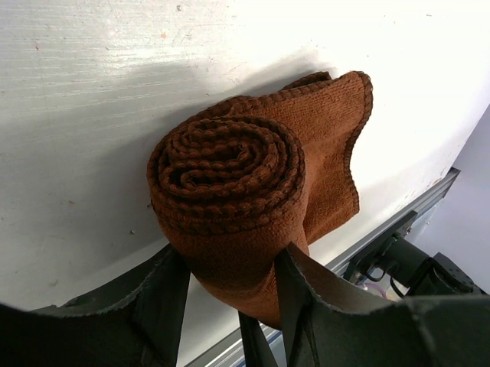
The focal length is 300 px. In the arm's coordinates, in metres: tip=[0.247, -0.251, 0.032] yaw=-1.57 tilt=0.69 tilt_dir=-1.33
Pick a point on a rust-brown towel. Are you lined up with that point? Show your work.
Rust-brown towel: pixel (250, 177)
Going straight down, the gripper lands at: (207, 208)
Gap right in the picture ≈ -0.007 m, ignoring height (the point only appears right of the landing spot because of the viewpoint)
Gap up in the picture ≈ 0.053 m
Picture right, in the arm's axes = (cos(yaw), sin(yaw)) = (cos(-1.57), sin(-1.57)) = (0.001, -1.000)
Picture up, in the arm's axes = (-sin(yaw), cos(yaw)) = (1.000, 0.001)
Move = gap right × picture right + gap up × picture up = -0.007 × (0.001, -1.000) + 0.053 × (1.000, 0.001) = (0.053, 0.007) m
Goal = tip + move = (0.247, -0.251) + (0.053, 0.007) = (0.300, -0.244) m
Length of the move = √(0.053² + 0.007²) = 0.053 m
Lined up (within 0.02 m)? 0.053 ≥ 0.02, so no
